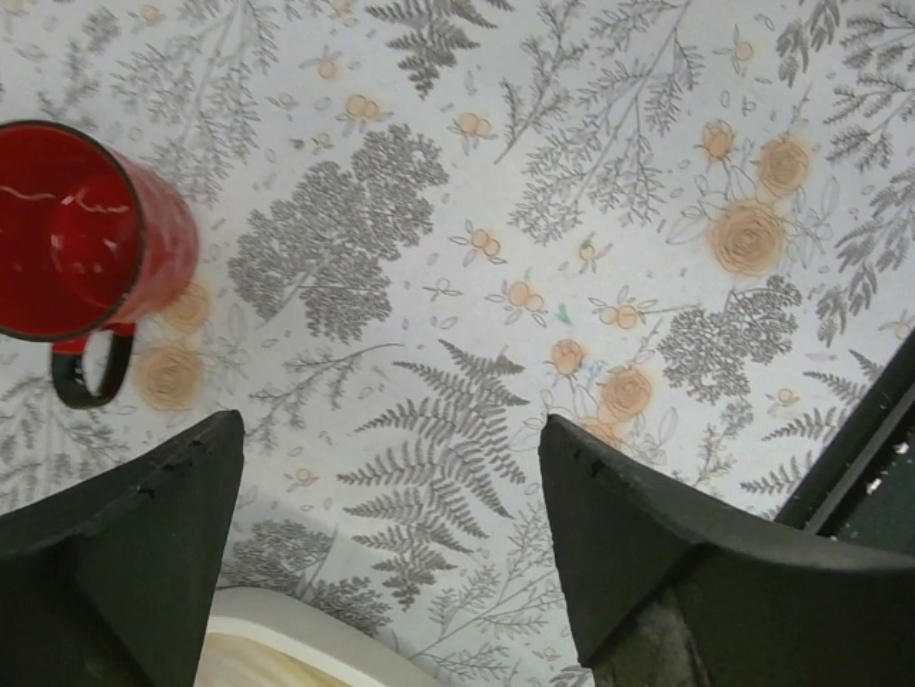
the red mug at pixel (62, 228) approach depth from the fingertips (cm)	17
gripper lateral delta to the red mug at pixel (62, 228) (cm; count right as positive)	-17
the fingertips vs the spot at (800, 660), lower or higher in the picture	higher
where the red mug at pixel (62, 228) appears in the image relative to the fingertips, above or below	above
